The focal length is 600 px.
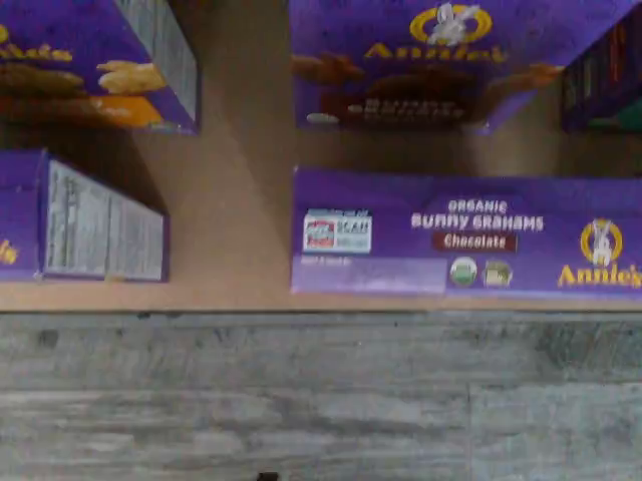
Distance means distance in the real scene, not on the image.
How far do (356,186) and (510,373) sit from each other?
325 mm

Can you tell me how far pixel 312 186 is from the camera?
22.1cm

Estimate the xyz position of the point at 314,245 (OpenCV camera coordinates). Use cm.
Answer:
(-0.6, -0.2, 22.0)

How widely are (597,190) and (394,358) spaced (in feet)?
0.949

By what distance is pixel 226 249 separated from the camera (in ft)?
1.375

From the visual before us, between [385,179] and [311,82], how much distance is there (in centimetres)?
13.1

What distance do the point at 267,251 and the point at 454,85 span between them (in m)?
0.170

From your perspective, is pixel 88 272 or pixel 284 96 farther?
pixel 284 96

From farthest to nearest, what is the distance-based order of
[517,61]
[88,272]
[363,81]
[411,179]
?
[363,81] → [517,61] → [88,272] → [411,179]

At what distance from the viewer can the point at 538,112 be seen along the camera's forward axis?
43.5 centimetres

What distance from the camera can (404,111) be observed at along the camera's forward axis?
1.232ft

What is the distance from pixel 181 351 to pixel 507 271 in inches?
12.91

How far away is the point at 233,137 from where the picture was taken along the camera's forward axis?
0.423 meters

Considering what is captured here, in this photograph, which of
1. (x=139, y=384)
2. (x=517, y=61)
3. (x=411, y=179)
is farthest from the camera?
(x=139, y=384)

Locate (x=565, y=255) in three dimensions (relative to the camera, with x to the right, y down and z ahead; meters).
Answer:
(0.086, 0.001, 0.221)

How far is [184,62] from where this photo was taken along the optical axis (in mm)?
365

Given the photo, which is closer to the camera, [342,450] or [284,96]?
[284,96]

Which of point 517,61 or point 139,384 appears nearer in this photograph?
point 517,61

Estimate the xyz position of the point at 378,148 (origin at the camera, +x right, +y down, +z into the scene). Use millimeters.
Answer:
(35, -73, 427)

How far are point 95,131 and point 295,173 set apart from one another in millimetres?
249

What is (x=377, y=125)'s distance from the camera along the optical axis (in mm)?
412

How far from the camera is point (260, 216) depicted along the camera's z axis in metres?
0.422

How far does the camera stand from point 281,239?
1.383 feet
